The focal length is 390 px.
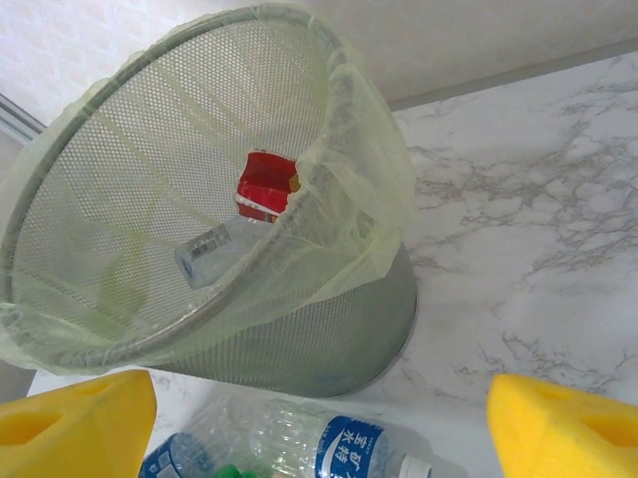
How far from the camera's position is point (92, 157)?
32.6cm

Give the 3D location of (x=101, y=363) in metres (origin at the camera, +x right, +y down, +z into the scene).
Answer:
(-0.099, 0.055, 0.177)

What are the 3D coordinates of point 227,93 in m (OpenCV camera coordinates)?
(-0.080, -0.131, 0.343)

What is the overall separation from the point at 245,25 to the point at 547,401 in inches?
11.90

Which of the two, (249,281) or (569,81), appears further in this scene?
(569,81)

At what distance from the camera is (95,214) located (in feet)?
1.077

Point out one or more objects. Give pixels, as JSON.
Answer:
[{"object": "clear blue-labelled bottle", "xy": [349, 448]}, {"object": "mesh bin", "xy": [329, 329]}]

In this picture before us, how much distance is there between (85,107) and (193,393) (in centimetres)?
34.4

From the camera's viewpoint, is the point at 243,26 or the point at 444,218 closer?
the point at 243,26

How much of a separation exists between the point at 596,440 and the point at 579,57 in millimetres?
578

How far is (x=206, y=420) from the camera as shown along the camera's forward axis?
45.8cm

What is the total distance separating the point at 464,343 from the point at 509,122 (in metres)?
0.279

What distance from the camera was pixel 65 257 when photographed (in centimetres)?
29.8

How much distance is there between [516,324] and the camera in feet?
1.220

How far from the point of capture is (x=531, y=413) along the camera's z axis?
7.5cm

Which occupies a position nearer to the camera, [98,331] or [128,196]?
[98,331]

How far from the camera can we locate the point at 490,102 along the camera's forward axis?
0.505m

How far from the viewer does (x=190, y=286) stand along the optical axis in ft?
1.271
